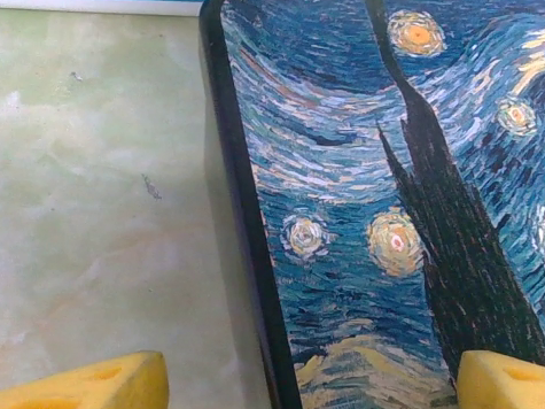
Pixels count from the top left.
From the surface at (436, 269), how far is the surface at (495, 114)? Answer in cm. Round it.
It comes to 5 centimeters.

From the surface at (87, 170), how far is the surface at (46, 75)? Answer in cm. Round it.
It comes to 5 centimeters.

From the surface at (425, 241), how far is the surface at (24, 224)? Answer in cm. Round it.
It comes to 15 centimeters.

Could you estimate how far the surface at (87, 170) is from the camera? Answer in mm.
I'd say 184 millimeters.

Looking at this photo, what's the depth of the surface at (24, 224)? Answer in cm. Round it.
I'd say 17 centimeters.

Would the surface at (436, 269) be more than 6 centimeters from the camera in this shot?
Yes.

